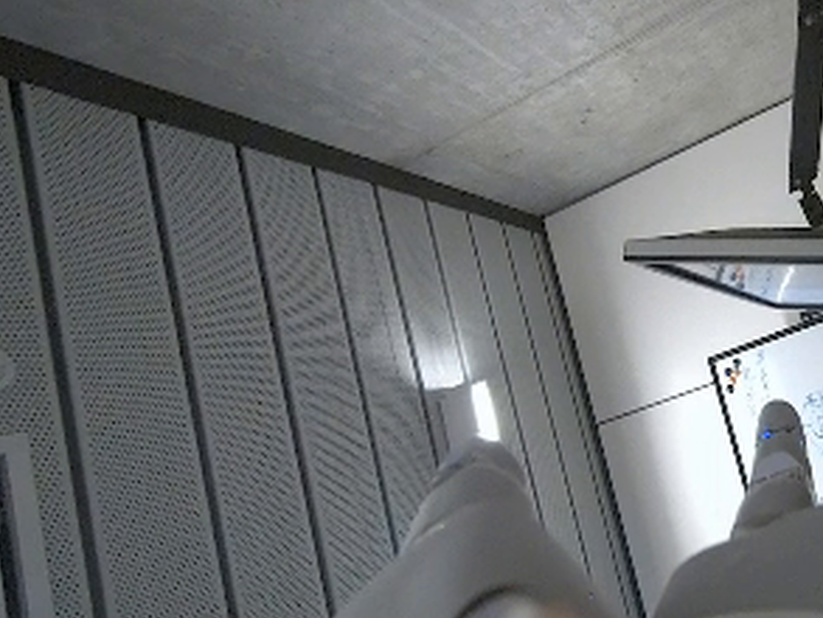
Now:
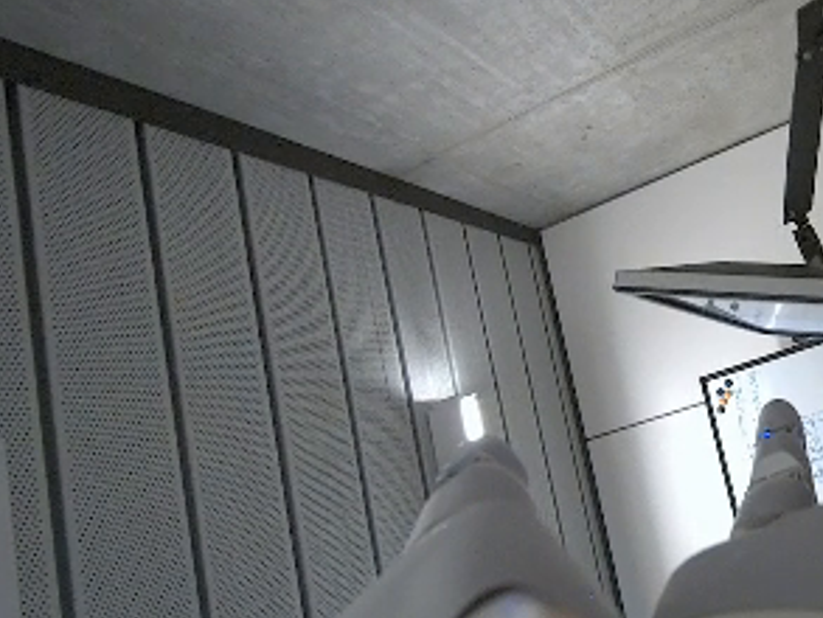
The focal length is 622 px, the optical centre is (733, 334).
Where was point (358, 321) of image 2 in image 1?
[366, 312]
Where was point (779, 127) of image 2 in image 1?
[780, 104]
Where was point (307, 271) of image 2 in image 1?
[315, 263]
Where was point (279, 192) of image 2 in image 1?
[283, 186]
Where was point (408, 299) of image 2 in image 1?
[416, 289]
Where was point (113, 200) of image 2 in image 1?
[121, 197]
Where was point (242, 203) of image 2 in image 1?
[248, 198]
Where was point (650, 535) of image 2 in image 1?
[663, 518]
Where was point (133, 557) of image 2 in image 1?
[158, 547]
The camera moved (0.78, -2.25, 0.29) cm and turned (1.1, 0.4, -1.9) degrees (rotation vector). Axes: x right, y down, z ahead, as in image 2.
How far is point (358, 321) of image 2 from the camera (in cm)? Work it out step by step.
In image 1: (366, 312)
Lens distortion: small
With the camera's turn undone = (366, 312) rotated by (-1.1, -0.4, 1.9) degrees = (361, 312)
Parallax in y = 312 − 321 = -9 px, too small to triangulate
Estimated depth ≈ 172.2 cm
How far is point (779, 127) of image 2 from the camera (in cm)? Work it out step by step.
In image 1: (780, 104)
Lens distortion: small, but non-square pixels can throw off triangulation
Estimated depth ≈ 242.2 cm
